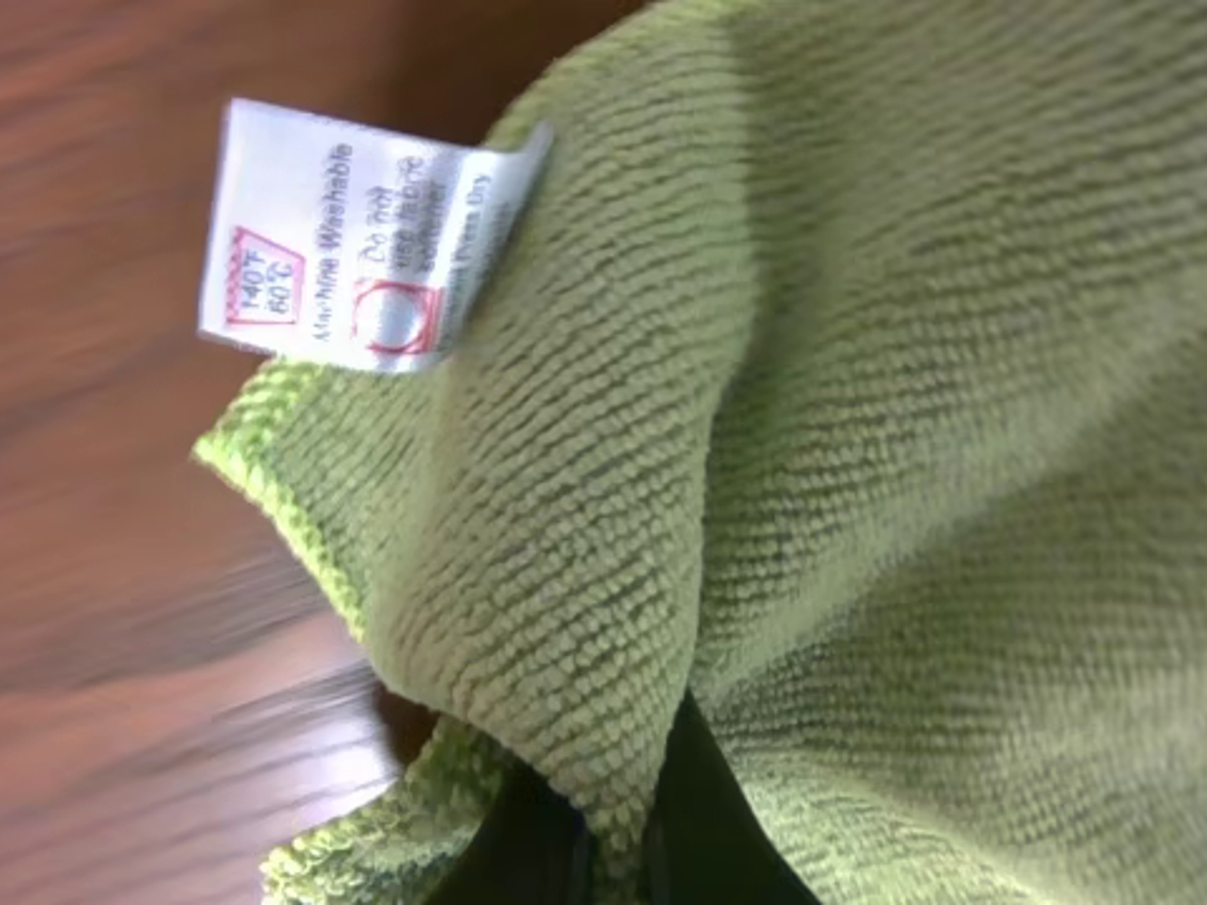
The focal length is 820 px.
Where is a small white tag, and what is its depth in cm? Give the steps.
Location: (365, 212)
Edges: (354, 365), (387, 131)
Span in pixels = √((387 − 354)² + (365 − 131)²) = 236 px
Real span ≈ 2.6 cm
Depth = focal length × real span / span in pixels = 820 × 2.6 / 236 = 9.0 cm
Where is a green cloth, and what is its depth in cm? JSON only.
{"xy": [901, 443], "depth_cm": 9.3}
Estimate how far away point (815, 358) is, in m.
0.10
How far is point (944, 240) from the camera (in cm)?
9.0
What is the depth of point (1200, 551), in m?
0.09
